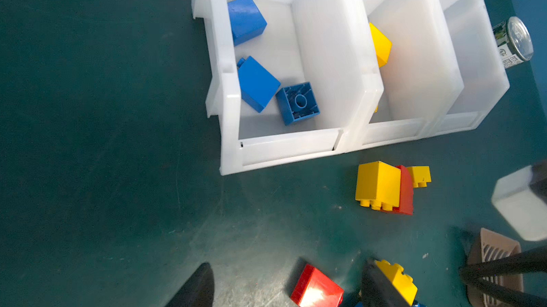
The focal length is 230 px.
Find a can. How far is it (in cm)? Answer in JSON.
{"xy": [512, 38], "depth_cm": 36.9}
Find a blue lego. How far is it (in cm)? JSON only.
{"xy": [248, 22], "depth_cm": 21.7}
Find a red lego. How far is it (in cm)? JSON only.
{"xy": [316, 295], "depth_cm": 20.0}
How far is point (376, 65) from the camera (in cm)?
18.9
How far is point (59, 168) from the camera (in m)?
0.154
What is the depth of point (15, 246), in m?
0.139
